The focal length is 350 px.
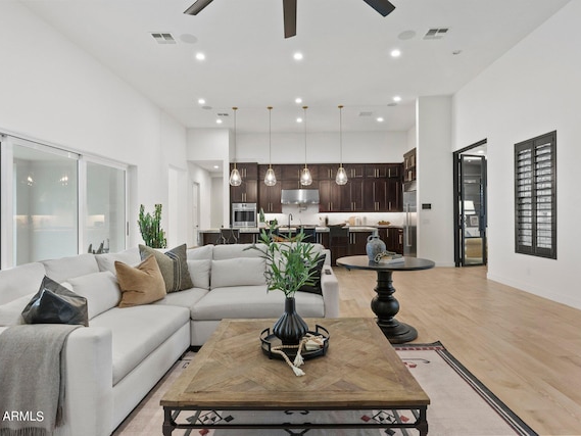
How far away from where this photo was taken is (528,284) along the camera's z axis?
16.4 ft

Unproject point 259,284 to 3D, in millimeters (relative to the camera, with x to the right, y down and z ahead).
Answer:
(-308, 671, 3567)

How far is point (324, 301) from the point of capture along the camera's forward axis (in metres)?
3.00

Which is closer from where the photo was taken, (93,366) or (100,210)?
(93,366)

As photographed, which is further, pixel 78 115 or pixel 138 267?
pixel 78 115

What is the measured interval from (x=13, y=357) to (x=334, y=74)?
5.75m

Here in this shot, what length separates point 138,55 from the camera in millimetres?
5307

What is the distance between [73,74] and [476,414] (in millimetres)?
5780

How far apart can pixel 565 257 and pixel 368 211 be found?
5861 mm

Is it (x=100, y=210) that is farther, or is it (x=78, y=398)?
(x=100, y=210)

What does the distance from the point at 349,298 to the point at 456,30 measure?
3847 mm

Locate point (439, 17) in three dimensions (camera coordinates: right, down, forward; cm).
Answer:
(183, -246, 428)

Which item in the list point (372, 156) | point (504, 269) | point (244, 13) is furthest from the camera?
point (372, 156)

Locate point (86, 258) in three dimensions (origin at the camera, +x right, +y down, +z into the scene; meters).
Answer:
(-1.67, 0.33, 2.91)

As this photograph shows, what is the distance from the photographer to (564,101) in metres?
4.27

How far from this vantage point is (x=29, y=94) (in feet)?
13.2

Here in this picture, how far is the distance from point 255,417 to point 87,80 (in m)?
5.19

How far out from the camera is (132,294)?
9.48 feet

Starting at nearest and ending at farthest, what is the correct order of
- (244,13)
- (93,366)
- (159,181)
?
(93,366)
(244,13)
(159,181)

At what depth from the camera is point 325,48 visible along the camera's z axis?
16.8 feet

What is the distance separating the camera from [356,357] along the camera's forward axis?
1.81 meters

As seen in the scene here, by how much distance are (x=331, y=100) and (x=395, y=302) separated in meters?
5.17

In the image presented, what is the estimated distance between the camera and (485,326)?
3.55 meters
